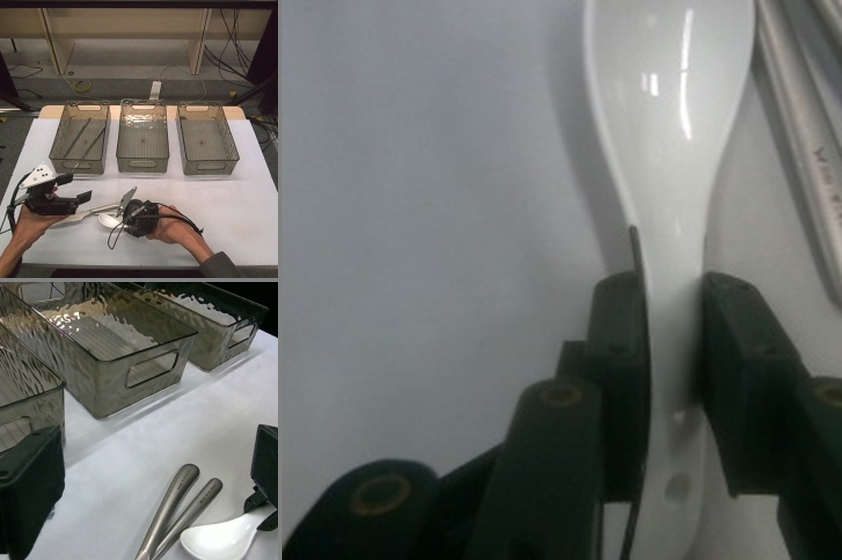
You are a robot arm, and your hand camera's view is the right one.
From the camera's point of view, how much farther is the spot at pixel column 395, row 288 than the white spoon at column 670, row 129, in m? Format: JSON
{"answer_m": 0.022}
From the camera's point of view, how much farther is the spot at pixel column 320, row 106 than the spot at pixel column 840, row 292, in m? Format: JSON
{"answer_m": 0.021}
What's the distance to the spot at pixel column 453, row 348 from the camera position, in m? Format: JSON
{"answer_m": 0.116}
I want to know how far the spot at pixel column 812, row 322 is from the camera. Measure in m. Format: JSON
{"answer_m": 0.108}
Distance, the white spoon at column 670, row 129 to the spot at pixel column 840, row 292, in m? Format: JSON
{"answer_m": 0.053}
